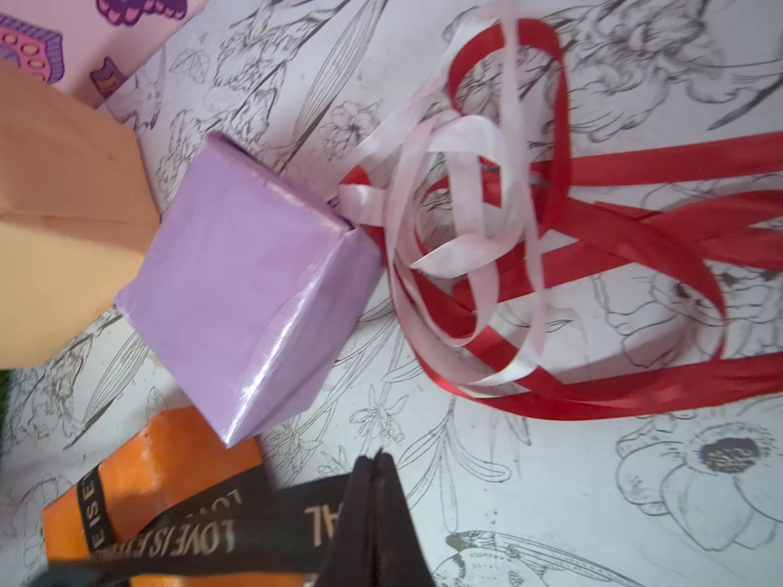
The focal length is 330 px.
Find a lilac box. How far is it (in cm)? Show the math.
Pixel: (244, 298)
Opposite edges: (188, 395), (304, 190)
Apparent size = √((304 − 188)² + (395 − 190)²) = 236 px
True size ≈ 13.1 cm
Depth = focal length × true size ÷ apparent size = 330 × 13.1 ÷ 236 = 18.3 cm
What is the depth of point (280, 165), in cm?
29.6
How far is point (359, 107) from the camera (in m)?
0.270
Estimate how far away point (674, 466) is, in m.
0.166
